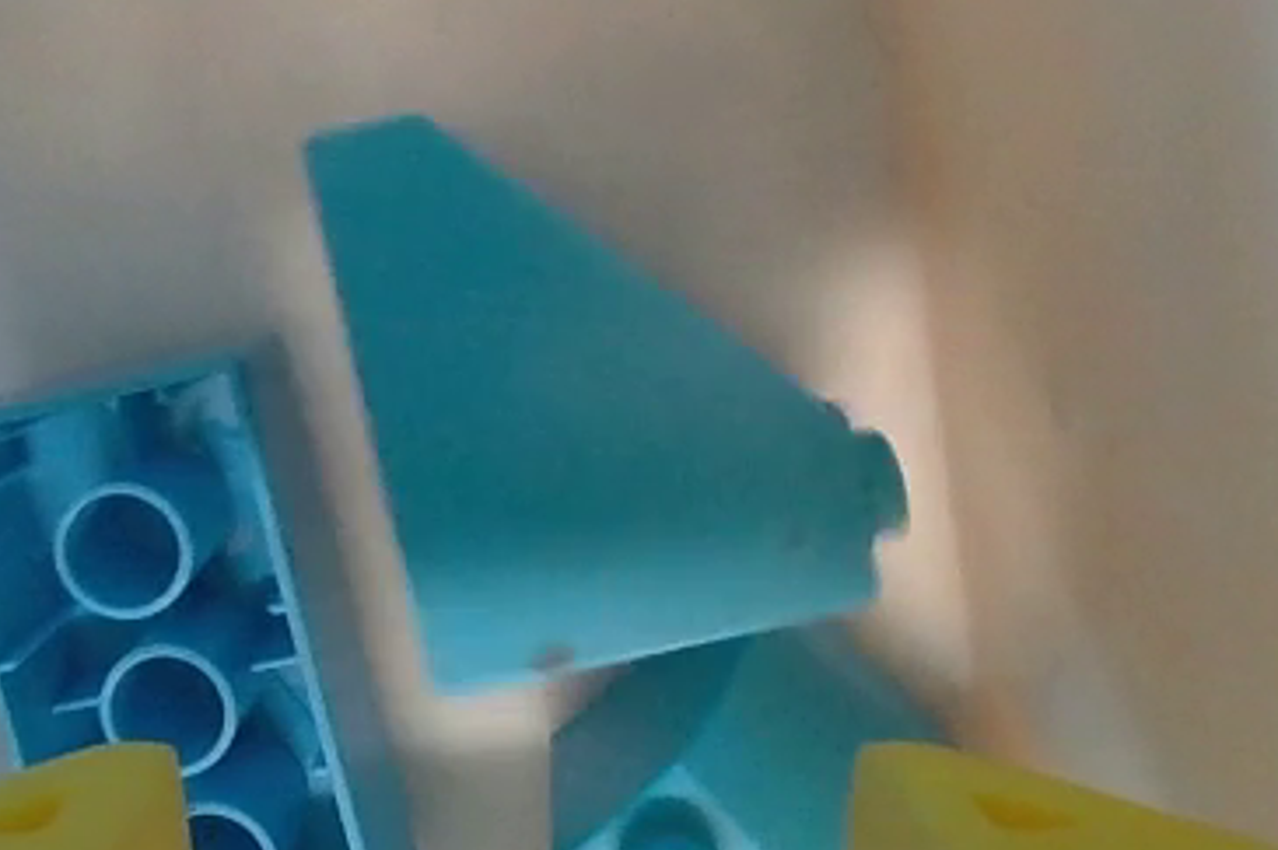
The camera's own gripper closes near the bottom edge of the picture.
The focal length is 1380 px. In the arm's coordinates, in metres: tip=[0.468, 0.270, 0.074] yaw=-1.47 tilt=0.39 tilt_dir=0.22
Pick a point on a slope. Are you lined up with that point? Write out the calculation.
Slope: pixel (579, 414)
Where the gripper would land: (527, 709)
Gap right in the image ~ 0.004 m
Gap up in the image ~ 0.024 m
Image right, in the arm's axes = (cos(yaw), sin(yaw)) = (cos(-1.47), sin(-1.47)) = (0.101, -0.995)
Image up, in the arm's axes = (-sin(yaw), cos(yaw)) = (0.995, 0.101)
Move = gap right * image right + gap up * image up = 0.004 * (0.101, -0.995) + 0.024 * (0.995, 0.101) = (0.024, -0.002) m
New position = tip + move = (0.468, 0.270) + (0.024, -0.002) = (0.492, 0.268) m
Length of the move = sqrt(0.024**2 + (-0.002)**2) = 0.024 m
Lined up (within 0.02 m)? 0.024 >= 0.02, so no
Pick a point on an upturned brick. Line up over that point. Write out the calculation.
Upturned brick: pixel (169, 676)
Where the gripper would land: (527, 709)
Gap right in the image ~ -0.035 m
Gap up in the image ~ -0.004 m
Image right, in the arm's axes = (cos(yaw), sin(yaw)) = (cos(-1.47), sin(-1.47)) = (0.101, -0.995)
Image up, in the arm's axes = (-sin(yaw), cos(yaw)) = (0.995, 0.101)
Move = gap right * image right + gap up * image up = -0.035 * (0.101, -0.995) + (-0.004) * (0.995, 0.101) = (-0.008, 0.034) m
New position = tip + move = (0.468, 0.270) + (-0.008, 0.034) = (0.460, 0.304) m
Length of the move = sqrt((-0.008)**2 + 0.034**2) = 0.035 m
Lined up before moving (within 0.02 m)? 0.035 >= 0.02, so no
